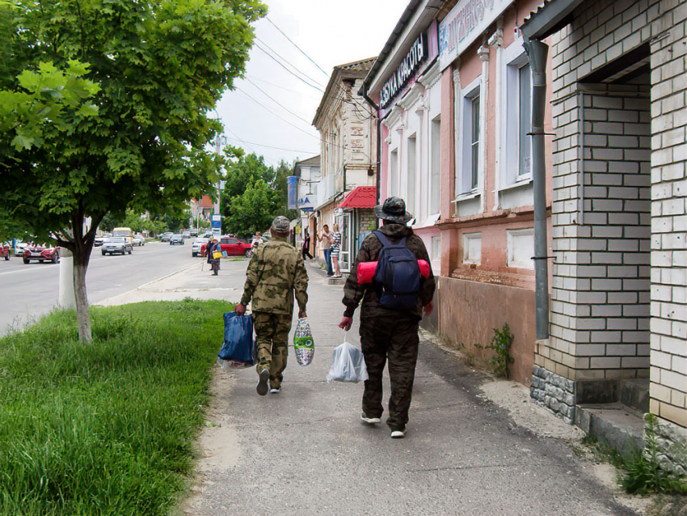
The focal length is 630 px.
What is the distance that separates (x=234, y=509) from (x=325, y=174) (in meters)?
32.2

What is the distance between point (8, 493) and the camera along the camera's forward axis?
302 cm

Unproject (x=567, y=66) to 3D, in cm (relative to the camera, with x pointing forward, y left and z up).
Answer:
(529, -188, 160)

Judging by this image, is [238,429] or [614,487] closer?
[614,487]

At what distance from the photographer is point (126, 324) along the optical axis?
8.62 meters

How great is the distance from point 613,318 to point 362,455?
7.53ft

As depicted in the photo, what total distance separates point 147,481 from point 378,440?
184cm

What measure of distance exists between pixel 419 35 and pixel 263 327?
286 inches

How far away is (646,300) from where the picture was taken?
16.6ft

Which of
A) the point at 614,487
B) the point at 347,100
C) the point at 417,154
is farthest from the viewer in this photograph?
the point at 347,100

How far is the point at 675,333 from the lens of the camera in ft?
12.3

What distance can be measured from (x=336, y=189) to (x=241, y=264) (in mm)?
8065

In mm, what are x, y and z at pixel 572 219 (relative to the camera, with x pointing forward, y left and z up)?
(5070, -1839, 308)

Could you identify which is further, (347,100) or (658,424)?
(347,100)

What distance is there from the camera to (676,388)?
3.68 meters

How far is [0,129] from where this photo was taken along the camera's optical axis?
349cm

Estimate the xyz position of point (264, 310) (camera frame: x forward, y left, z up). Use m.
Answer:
(5.82, 0.73, -0.48)

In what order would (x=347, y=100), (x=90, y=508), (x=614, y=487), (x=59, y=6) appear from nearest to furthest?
(x=90, y=508) → (x=614, y=487) → (x=59, y=6) → (x=347, y=100)

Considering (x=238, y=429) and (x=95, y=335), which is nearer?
(x=238, y=429)

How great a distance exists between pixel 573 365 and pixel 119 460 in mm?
3386

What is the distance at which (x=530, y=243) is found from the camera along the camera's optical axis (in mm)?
6426

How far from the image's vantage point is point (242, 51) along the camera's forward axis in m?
6.40

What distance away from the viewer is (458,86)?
897 cm
